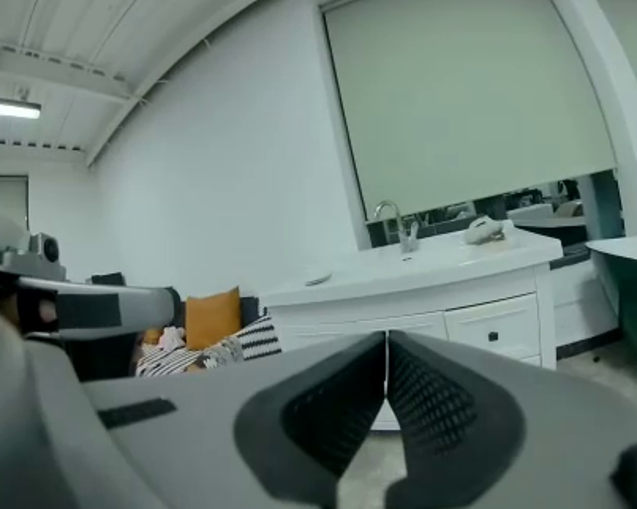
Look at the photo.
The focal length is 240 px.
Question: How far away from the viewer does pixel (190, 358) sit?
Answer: Somewhere near 1.56 metres.

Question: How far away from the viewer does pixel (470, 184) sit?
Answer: Somewhere near 1.08 metres.

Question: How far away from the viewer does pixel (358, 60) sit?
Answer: Somewhere near 1.23 metres.

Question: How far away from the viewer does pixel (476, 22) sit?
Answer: Somewhere near 0.81 metres.

